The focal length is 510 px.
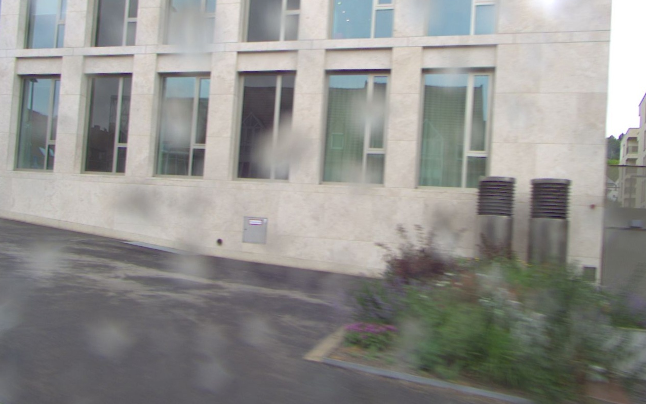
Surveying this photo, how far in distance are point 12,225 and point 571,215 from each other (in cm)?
1640

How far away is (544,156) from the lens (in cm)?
1298

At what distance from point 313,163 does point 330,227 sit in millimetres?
1830

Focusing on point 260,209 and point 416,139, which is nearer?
point 416,139

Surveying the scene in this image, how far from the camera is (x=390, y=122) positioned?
14038 millimetres

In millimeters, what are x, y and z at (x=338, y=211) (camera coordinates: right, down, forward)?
(437, 251, 14201)

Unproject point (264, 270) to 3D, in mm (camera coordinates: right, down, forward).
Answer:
(-1464, 1661, 12656)

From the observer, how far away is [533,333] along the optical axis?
15.8ft

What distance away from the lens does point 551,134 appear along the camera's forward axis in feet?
42.5

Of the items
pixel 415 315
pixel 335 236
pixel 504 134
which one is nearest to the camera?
pixel 415 315

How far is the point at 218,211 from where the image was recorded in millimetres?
15151

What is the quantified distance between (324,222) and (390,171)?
2.28m

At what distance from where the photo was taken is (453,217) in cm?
1341

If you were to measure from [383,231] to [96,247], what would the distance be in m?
7.70

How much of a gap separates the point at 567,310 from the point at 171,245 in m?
12.8

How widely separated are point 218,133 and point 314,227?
4.09 m

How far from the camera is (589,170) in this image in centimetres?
1267

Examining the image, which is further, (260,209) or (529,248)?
(260,209)

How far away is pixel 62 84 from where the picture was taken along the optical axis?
16.9m

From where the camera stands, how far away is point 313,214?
14386 millimetres

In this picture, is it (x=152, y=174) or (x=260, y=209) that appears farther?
(x=152, y=174)

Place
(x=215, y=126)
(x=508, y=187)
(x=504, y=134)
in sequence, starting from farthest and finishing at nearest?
(x=215, y=126), (x=504, y=134), (x=508, y=187)

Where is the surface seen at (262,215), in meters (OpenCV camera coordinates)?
(-1.76, 0.40, 14.77)
